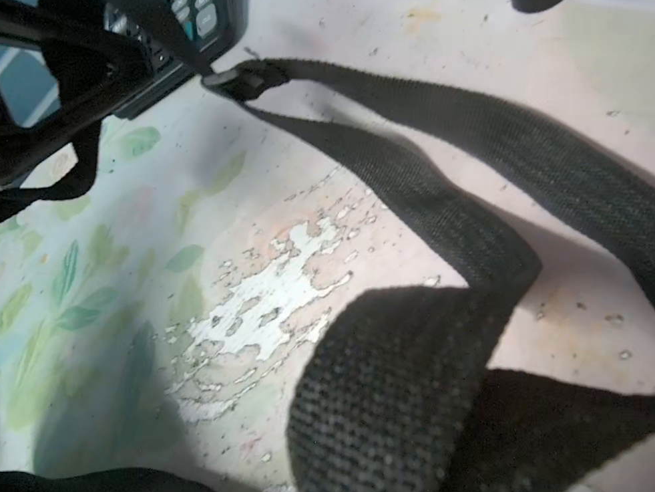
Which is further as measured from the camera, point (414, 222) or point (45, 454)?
point (45, 454)

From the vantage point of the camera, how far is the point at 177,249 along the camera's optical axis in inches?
10.69

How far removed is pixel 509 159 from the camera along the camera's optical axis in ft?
0.566

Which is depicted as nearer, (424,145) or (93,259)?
(424,145)

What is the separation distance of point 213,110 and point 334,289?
17.4cm

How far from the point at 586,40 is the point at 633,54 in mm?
21

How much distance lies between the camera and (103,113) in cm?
20.2

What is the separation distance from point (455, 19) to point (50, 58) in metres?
0.177

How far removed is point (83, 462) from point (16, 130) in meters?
0.152

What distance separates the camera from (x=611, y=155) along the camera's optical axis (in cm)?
15.3

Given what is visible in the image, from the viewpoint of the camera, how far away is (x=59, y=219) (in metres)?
0.374

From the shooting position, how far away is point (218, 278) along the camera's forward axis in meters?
0.241

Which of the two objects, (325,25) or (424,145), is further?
(325,25)

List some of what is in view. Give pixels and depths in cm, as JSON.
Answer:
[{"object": "strap", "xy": [499, 128], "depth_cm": 18.1}]

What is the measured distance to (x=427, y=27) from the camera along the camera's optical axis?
0.240m

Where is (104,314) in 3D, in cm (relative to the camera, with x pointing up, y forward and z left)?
(-4.0, 28.3, 13.0)

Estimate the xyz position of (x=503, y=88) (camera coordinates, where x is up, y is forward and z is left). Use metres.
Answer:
(0.062, 0.194, -0.077)

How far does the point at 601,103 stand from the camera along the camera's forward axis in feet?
0.541
